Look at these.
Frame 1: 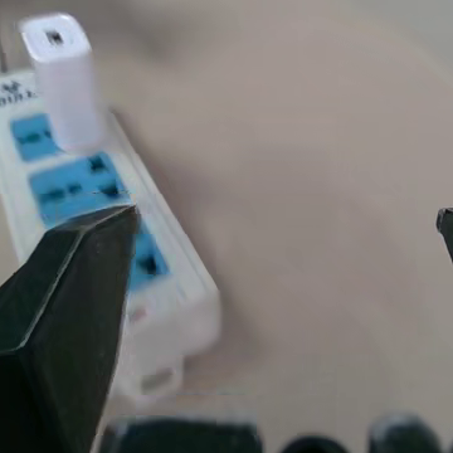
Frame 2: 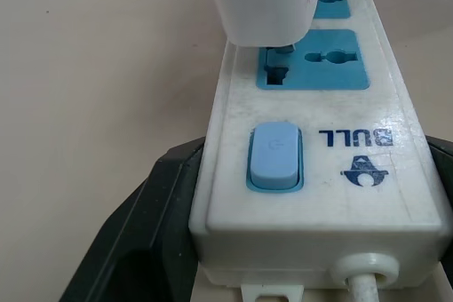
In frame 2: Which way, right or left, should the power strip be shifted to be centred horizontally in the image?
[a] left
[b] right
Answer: a
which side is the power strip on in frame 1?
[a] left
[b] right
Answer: a
